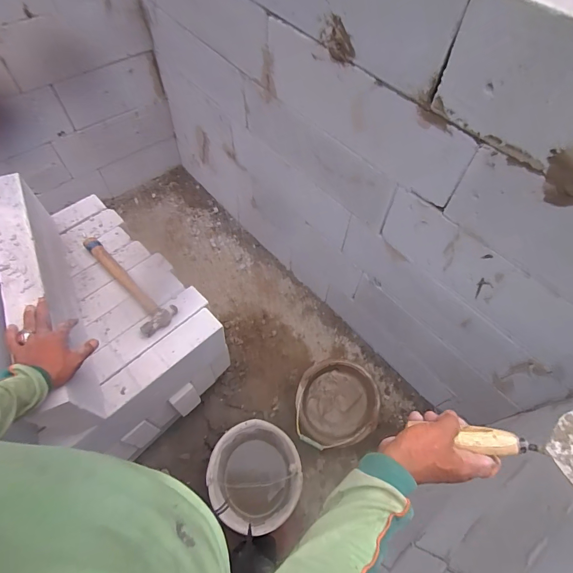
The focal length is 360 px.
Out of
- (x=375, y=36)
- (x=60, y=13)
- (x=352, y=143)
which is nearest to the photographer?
(x=375, y=36)

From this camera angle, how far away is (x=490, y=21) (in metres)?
0.515

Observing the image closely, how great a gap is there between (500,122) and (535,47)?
0.363ft

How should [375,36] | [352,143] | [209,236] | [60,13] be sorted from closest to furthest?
[375,36]
[352,143]
[60,13]
[209,236]

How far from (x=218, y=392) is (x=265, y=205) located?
30.11 inches

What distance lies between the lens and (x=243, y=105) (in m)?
1.129

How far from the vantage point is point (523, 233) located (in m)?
0.679

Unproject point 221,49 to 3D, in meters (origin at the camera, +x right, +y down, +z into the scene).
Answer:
(-0.191, -0.700, 1.051)

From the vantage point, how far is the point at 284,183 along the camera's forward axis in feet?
4.094

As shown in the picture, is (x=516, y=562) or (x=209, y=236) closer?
(x=516, y=562)

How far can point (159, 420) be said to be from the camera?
106.2 cm

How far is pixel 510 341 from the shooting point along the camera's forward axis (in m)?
0.849

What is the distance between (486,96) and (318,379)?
37.99 inches

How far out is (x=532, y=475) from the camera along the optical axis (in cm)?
66.7

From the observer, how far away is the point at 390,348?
1334mm

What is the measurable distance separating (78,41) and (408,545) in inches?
70.30

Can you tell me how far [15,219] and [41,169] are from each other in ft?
2.700

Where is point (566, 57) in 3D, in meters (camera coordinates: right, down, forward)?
(0.380, -0.310, 0.482)

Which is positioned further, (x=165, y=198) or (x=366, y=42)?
(x=165, y=198)

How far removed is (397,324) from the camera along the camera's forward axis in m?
1.201

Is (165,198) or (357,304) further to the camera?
(165,198)

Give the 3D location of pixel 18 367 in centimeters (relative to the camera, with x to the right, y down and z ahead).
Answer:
(-43.0, 12.9, 57.1)

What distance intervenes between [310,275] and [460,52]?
101.1cm
